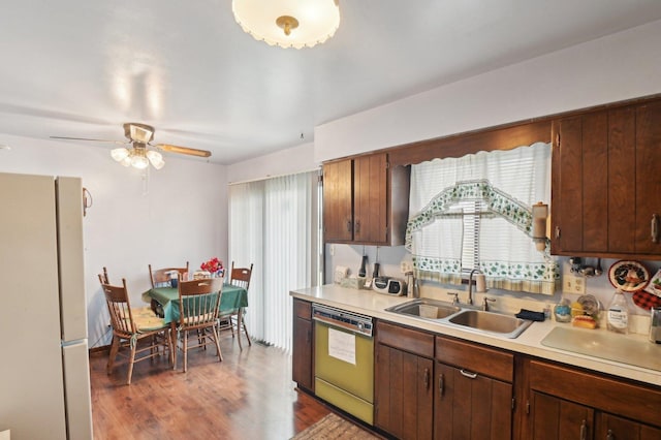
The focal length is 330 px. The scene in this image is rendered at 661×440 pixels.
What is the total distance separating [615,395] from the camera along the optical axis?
1.42m

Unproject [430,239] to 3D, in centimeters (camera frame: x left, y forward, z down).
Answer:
(-81, 266, 16)

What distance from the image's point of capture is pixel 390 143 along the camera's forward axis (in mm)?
2615

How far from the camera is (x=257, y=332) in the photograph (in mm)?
4379

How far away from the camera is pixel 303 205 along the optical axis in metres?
3.72

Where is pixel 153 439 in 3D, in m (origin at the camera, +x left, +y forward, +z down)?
(1.27, 2.35, 1.57)

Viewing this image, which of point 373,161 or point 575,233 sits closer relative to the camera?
point 575,233

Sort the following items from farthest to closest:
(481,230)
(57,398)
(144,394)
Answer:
(144,394), (481,230), (57,398)

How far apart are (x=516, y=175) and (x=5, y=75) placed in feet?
11.0

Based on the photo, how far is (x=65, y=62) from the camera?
1923 millimetres

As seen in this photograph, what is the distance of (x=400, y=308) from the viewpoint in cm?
241

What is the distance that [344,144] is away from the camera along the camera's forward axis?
9.73 ft

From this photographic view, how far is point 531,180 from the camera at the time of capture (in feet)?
6.96

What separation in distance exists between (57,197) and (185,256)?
367cm

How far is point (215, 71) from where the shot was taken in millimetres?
2051

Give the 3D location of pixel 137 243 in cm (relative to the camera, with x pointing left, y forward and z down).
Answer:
(249, 424, 30)

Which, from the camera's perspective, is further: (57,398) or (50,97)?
(50,97)

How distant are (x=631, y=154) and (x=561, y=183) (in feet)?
1.03

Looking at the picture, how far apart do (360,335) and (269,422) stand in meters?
1.01

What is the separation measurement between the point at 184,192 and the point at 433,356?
4.01 m

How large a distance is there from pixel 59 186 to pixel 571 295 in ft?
8.87

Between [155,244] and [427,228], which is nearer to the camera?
[427,228]

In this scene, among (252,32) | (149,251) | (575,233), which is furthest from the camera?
(149,251)
